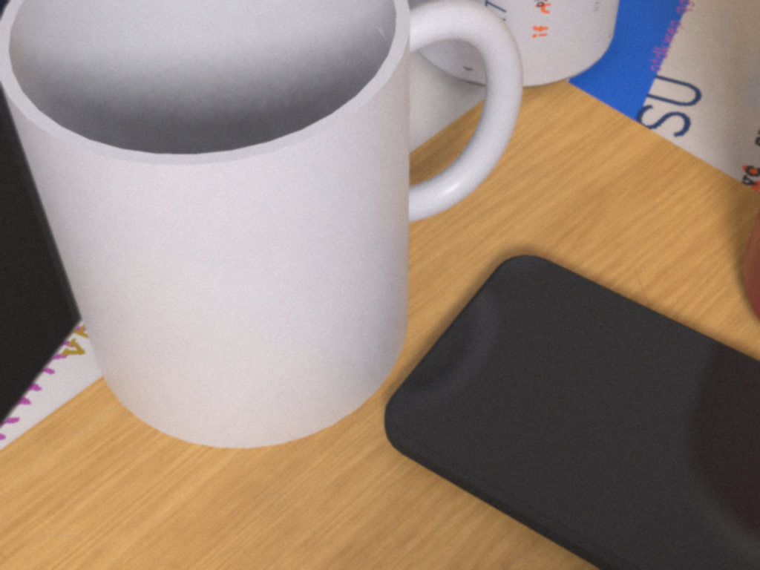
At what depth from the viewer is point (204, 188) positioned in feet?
0.759

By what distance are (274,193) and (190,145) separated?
10.7 cm

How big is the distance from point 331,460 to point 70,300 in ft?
4.133

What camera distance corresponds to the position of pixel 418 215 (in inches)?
12.79

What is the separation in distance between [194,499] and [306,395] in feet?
0.129

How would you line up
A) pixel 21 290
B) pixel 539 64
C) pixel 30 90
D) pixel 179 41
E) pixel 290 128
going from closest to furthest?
1. pixel 30 90
2. pixel 179 41
3. pixel 290 128
4. pixel 539 64
5. pixel 21 290

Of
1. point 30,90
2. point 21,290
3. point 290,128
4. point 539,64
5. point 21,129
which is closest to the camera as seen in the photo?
point 21,129

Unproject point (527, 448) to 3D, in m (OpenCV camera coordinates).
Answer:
(0.037, 0.042, 0.295)

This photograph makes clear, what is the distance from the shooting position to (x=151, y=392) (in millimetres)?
295

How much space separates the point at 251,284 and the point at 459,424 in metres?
0.075

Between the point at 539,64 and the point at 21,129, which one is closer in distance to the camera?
the point at 21,129

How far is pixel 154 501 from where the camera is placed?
296mm

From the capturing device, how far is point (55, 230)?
0.270 m

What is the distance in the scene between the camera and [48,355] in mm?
1011

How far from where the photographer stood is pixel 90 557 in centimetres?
28.6

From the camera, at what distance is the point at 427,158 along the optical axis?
374 millimetres

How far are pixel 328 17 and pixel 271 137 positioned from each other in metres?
0.053

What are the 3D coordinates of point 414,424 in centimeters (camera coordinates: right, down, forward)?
(0.9, 3.6, 30.0)

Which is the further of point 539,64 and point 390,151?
point 539,64

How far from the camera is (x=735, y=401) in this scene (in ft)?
0.993

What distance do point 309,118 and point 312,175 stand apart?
9.3cm

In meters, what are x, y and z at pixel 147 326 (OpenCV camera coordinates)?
(-0.054, 0.010, 0.271)
